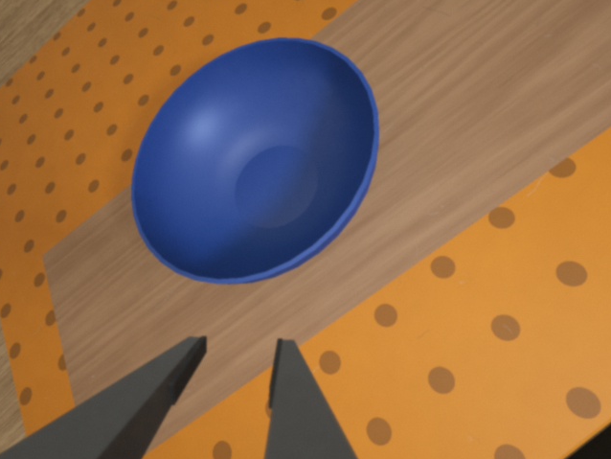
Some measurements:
**Would the spot at (484,227) be farther from the viewpoint than the bowl at (256,162)?**
No

**depth of the spot at (10,415)
Roughly is fine.**
130 cm

**What's the camera's distance to the spot at (26,370)? Roughly is fine.**
32 cm

**I'm trying to tell which is farther from the camera, the spot at (143,304) or the spot at (321,287).**
The spot at (143,304)

**how far away is the bowl at (256,162) from the spot at (10,415)
Roughly is fine.**
168 cm

**please estimate depth for the spot at (322,367)
Roughly is fine.**
24 cm

**Find the distance between the spot at (135,212) and the camera. Roughly is fine.**
25 cm

